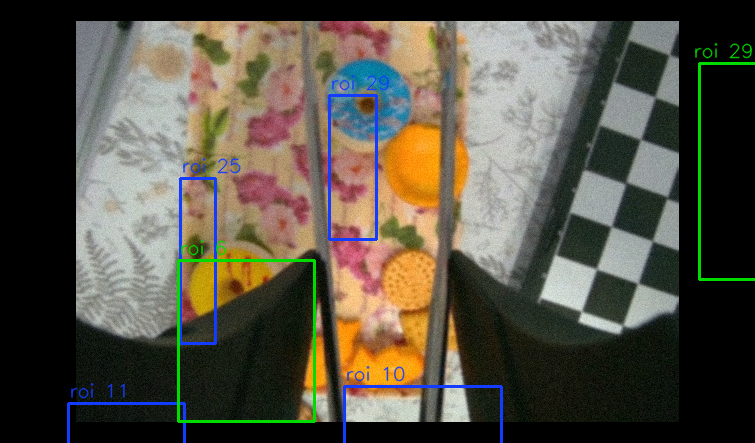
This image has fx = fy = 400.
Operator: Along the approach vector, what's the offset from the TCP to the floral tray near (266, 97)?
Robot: 18.5 cm
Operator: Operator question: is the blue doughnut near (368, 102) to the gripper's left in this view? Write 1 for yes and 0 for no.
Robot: 1
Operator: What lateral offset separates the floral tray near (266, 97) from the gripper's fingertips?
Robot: left: 9.7 cm
